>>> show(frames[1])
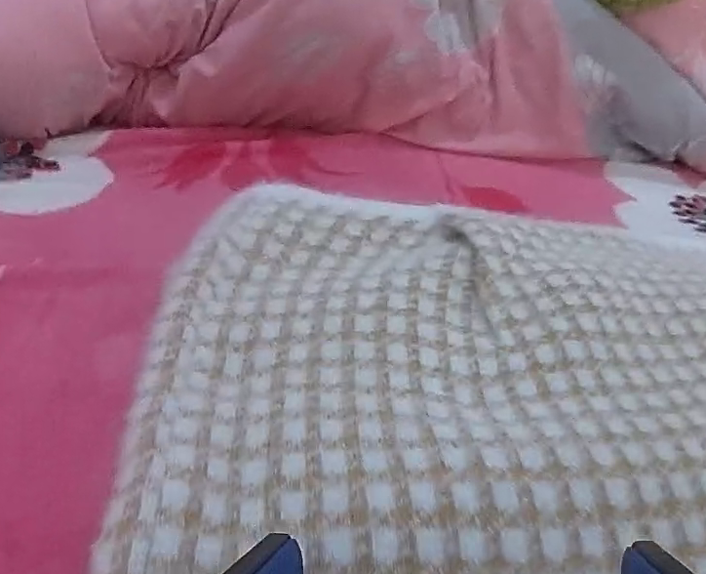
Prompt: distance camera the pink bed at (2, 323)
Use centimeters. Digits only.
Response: 29.3

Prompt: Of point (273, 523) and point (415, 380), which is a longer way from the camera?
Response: point (415, 380)

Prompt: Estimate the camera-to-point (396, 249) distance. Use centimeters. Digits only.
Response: 30.7

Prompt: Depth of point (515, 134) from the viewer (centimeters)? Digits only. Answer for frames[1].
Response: 58.0

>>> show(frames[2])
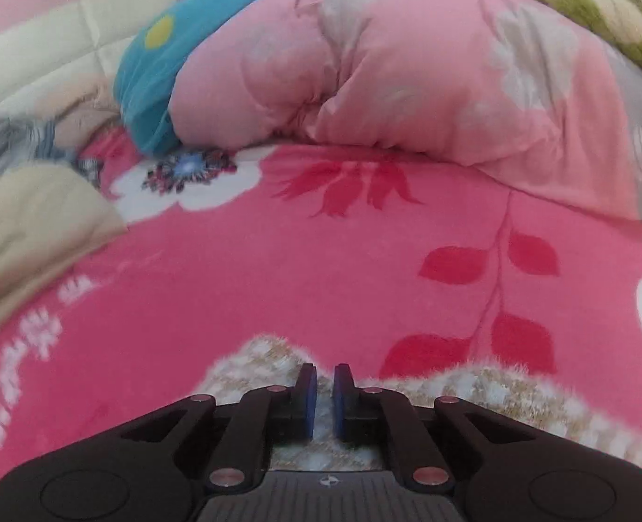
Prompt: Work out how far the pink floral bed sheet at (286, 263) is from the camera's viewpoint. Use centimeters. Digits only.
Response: 25.3

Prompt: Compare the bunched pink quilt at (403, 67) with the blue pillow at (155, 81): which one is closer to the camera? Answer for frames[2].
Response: bunched pink quilt

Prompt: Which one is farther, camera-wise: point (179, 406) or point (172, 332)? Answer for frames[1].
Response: point (172, 332)

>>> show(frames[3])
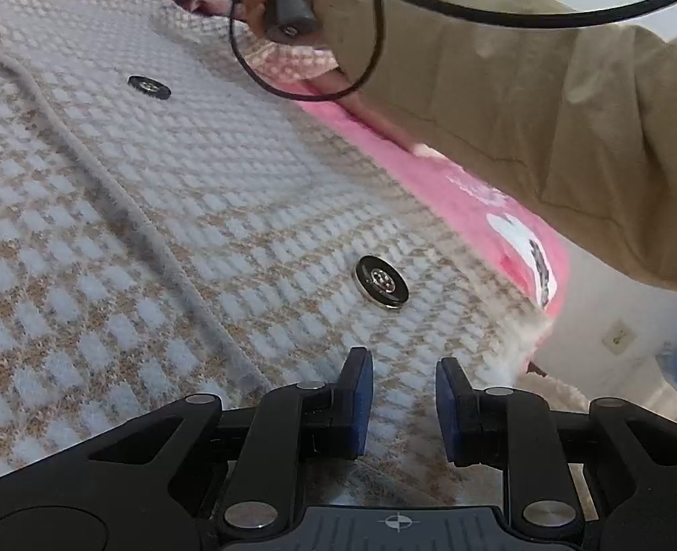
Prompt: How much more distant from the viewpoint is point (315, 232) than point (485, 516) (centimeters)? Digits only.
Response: 16.2

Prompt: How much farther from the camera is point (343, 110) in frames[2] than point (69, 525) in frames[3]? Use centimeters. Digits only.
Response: 27.0

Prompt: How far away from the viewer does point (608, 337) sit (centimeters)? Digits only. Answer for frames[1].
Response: 25.4

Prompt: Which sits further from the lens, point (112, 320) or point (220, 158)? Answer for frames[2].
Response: point (220, 158)

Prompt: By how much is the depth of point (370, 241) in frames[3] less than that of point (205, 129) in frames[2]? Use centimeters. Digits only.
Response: 12.3

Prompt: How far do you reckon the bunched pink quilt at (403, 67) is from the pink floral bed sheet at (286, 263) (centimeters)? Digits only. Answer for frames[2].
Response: 19.8

